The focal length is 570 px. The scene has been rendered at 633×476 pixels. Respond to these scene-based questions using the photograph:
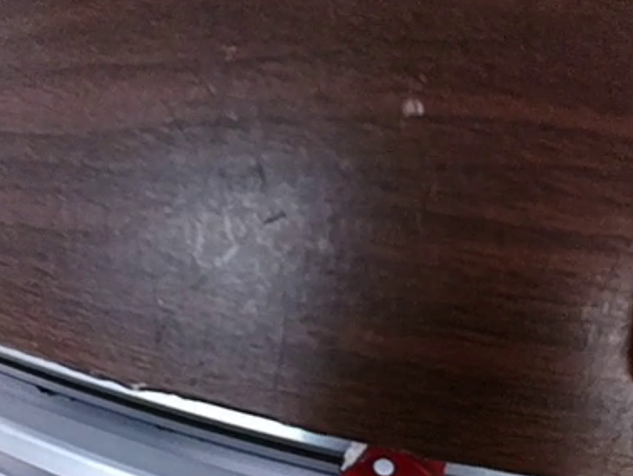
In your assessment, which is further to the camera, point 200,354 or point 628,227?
point 200,354

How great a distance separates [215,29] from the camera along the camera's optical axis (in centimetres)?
8.1

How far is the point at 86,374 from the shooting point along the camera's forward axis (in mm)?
104

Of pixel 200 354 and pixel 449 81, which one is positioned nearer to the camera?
pixel 449 81

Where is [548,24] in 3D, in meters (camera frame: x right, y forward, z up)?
(0.031, 0.070, 0.030)

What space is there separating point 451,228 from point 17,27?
0.083m

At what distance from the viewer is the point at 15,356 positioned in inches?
4.57

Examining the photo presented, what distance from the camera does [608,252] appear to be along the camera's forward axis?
7.5 cm

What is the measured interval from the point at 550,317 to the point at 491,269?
1.2 centimetres

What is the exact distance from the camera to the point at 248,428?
0.346ft

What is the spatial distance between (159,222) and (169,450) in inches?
1.93

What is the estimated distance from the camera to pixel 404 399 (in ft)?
0.291

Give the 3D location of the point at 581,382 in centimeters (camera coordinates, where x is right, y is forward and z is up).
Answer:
(4.2, 8.1, -2.2)

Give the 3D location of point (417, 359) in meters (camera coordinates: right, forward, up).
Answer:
(0.016, 0.086, -0.019)

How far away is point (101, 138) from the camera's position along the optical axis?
0.297 ft

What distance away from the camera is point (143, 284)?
9.5 cm

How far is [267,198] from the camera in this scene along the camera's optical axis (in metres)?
0.086

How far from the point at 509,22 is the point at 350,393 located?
6.2 cm

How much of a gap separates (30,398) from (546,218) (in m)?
0.114
